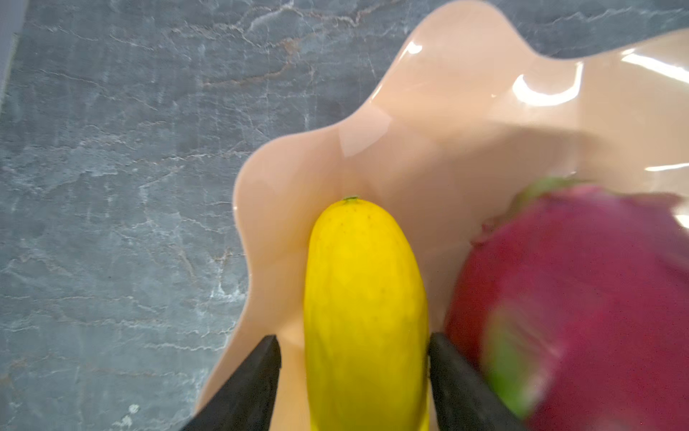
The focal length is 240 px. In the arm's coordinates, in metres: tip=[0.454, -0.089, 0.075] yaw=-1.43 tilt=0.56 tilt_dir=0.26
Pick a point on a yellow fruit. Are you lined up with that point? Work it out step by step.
Yellow fruit: at (364, 295)
Spot straight below the gripper: (344, 352)
Gap right in the image ~ 0.007 m
Gap up in the image ~ 0.023 m
Image right, in the arm's axes = (cos(yaw), sin(yaw)) = (cos(-1.43), sin(-1.43)) = (0.140, -0.990)
Image up, in the arm's axes = (-sin(yaw), cos(yaw)) = (0.990, 0.140)
Move = gap right * image right + gap up * image up = 0.007 * (0.140, -0.990) + 0.023 * (0.990, 0.140) = (0.024, -0.004) m
Goal = tip + move = (0.454, -0.089) + (0.024, -0.004) = (0.478, -0.093) m
Length of the move = sqrt(0.024**2 + (-0.004)**2) = 0.024 m
Lined up (within 0.02 m)? 0.024 >= 0.02, so no
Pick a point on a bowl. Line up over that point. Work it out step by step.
Bowl: at (479, 115)
Spot straight below the gripper: (344, 352)
Gap right in the image ~ 0.064 m
Gap up in the image ~ 0.097 m
Image right, in the arm's axes = (cos(yaw), sin(yaw)) = (cos(-1.43), sin(-1.43)) = (0.140, -0.990)
Image up, in the arm's axes = (-sin(yaw), cos(yaw)) = (0.990, 0.140)
Move = gap right * image right + gap up * image up = 0.064 * (0.140, -0.990) + 0.097 * (0.990, 0.140) = (0.105, -0.050) m
Goal = tip + move = (0.454, -0.089) + (0.105, -0.050) = (0.559, -0.139) m
Length of the move = sqrt(0.105**2 + (-0.050)**2) = 0.116 m
Already lined up (within 0.02 m)? 0.116 >= 0.02, so no
